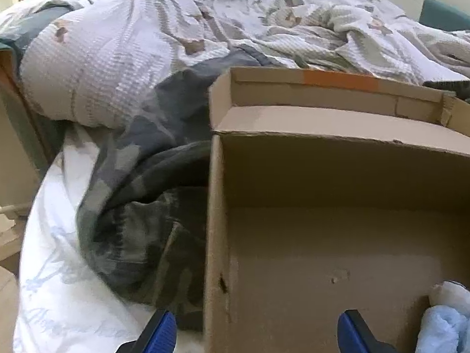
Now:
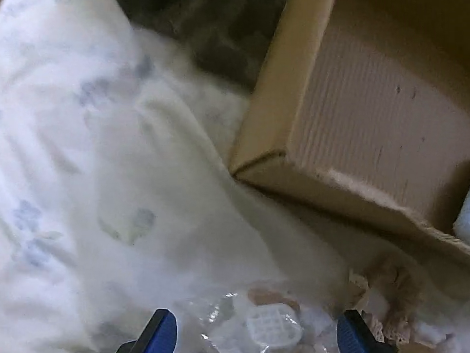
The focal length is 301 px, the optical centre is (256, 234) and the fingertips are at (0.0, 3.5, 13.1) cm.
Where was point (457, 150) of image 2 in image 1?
[405, 294]
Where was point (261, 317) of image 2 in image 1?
out of view
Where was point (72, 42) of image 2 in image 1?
[87, 323]
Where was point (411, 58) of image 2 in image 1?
[339, 237]
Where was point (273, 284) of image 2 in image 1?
out of view
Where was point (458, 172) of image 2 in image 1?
[411, 313]
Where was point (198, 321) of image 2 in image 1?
out of view
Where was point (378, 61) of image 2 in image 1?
[307, 265]
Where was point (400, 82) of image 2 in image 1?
[332, 273]
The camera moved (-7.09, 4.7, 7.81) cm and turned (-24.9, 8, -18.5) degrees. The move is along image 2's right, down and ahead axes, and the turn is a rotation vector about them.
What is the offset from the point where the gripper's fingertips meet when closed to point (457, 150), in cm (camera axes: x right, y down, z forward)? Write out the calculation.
Match in image 1: (405, 294)
Lens distortion: too large to triangulate
Depth by eye ≈ 19.9 cm
Right of the camera ≈ 16.4 cm
Down from the camera ≈ -6.8 cm
From the fingertips = (right, down, depth) − fingertips = (16.4, -6.8, 19.9) − (0.0, 3.5, 13.1) = (16.4, -10.3, 6.8) cm
Between the fingers? no
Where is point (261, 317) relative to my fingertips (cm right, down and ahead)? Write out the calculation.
Match in image 1: out of view, so can't triangulate
Depth by eye ≈ 12.6 cm
Right of the camera = (x − centre x) × depth / focal length = (261 − 256) × 12.6 / 301 = 0.2 cm
Down from the camera = (y − centre y) × depth / focal length = (317 − 234) × 12.6 / 301 = 3.5 cm
From the fingertips = (right, down, depth) − fingertips = (0.2, 3.5, 12.6) − (0.0, 3.5, 13.1) = (0.2, 0.0, -0.5) cm
Between the fingers? yes
